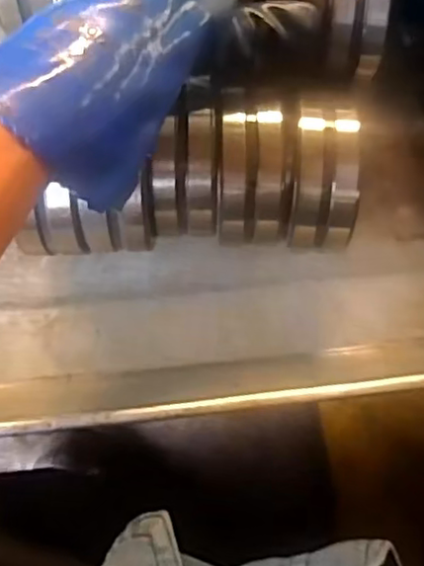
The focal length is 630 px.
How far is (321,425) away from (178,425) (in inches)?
5.64

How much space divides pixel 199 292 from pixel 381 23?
0.25 metres

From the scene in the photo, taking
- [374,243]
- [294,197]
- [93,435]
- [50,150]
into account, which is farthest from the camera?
[93,435]

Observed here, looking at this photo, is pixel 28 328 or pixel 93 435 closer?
pixel 28 328

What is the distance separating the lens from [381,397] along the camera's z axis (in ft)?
2.17

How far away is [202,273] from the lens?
50.8cm

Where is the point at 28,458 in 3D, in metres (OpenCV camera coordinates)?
(-0.177, 0.166, 0.668)

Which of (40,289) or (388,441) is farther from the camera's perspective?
(388,441)

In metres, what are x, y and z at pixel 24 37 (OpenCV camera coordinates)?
(-0.091, -0.119, 0.294)

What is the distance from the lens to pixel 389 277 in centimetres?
49.5

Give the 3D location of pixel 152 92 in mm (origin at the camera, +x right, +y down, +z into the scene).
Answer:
(-30, -97, 309)

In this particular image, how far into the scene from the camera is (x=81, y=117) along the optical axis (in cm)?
28.9

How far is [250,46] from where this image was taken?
0.36 meters

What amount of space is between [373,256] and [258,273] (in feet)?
0.30

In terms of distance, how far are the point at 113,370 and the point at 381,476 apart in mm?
322

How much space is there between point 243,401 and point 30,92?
227mm

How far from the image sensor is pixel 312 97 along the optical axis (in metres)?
0.41

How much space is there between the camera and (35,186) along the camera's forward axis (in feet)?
0.98

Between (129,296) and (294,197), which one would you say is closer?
(294,197)

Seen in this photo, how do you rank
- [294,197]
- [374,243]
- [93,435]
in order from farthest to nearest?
[93,435]
[374,243]
[294,197]

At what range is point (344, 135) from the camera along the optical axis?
37.6 centimetres

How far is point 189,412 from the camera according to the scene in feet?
1.35

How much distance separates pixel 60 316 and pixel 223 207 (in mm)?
180
